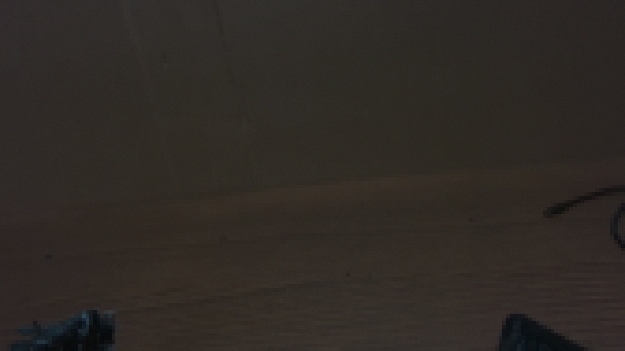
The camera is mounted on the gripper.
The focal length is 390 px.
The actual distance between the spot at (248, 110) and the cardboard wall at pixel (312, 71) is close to 11.8 cm.
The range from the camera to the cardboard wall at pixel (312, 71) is 58.2 cm.
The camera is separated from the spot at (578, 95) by 55.6 cm.
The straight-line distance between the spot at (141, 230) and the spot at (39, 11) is 36.4 cm.
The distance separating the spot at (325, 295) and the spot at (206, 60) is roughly 39.7 cm.
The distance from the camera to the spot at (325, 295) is 38.6 cm.
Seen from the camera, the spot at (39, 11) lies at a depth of 59.0 cm.
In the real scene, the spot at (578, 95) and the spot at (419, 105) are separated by 22.0 cm, point to point.
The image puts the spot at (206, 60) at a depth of 59.2 cm.
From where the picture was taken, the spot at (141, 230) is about 59.0 cm away.
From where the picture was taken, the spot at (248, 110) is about 61.4 cm away.
